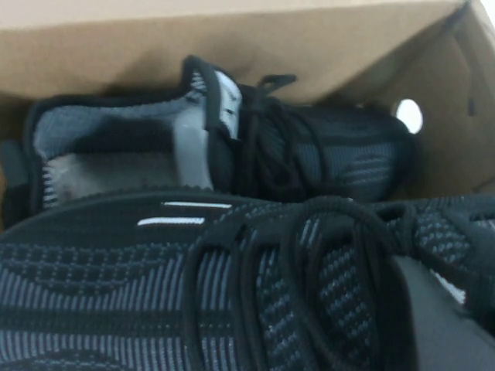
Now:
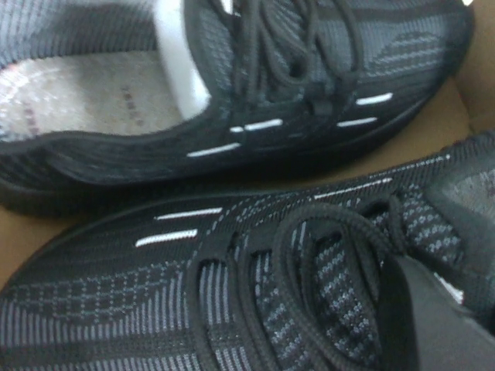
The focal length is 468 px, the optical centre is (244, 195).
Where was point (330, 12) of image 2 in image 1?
[307, 138]
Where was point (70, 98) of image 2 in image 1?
[100, 185]
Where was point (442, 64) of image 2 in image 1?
[392, 178]
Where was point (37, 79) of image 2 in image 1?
[76, 168]
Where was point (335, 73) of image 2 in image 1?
[309, 183]
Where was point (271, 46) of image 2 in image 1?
[261, 163]
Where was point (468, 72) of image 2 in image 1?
[415, 183]
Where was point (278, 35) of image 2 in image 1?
[267, 155]
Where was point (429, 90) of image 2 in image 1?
[382, 197]
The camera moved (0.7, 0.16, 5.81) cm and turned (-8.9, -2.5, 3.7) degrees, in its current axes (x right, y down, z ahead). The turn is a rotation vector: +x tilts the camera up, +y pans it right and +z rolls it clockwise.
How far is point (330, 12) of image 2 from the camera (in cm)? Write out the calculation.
Match in image 1: (307, 138)
Lens distortion: small
Corrected for the turn = (307, 138) rotated by (8.9, 2.5, -3.7) degrees = (324, 57)
Shift in y = 57 - 12 = 45 px
Pixels from centre = 57 - 195 = -138 px
Depth = (focal length × move down - pixels from centre × move ahead) / shift = (468 × 0.16 - (-138) × 5.81) / 45 = (74.88 - (-801.78)) / 45 = 876.66 / 45 = 19.5 cm
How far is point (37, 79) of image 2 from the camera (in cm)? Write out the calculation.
Match in image 1: (76, 168)
Lens distortion: small
Corrected for the turn = (76, 168) rotated by (8.9, 2.5, -3.7) degrees = (92, 105)
Shift in x = 92 - 37 = 55 px
Pixels from centre = 92 - 244 = -152 px
Depth = (focal length × move right - pixels from centre × move ahead) / shift = (468 × 0.7 - (-152) × 5.81) / 55 = (327.6 - (-883.12)) / 55 = 1210.72 / 55 = 22.0 cm
